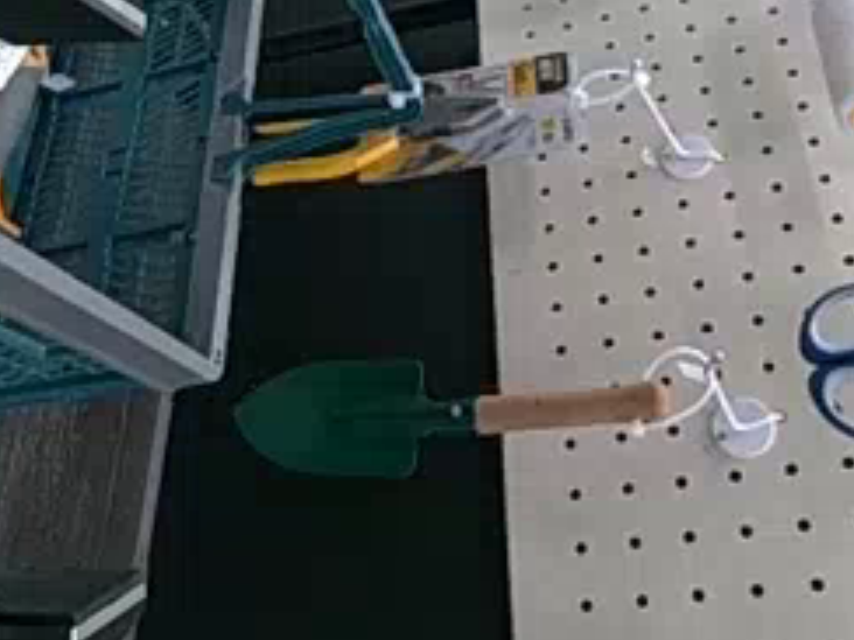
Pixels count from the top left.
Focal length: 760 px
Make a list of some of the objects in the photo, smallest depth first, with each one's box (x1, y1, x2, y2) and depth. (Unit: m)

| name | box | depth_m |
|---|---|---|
| white pegboard hook | [644, 346, 784, 458] | 0.410 |
| yellow handled pliers | [252, 94, 508, 189] | 0.447 |
| white pegboard hook | [570, 59, 724, 182] | 0.490 |

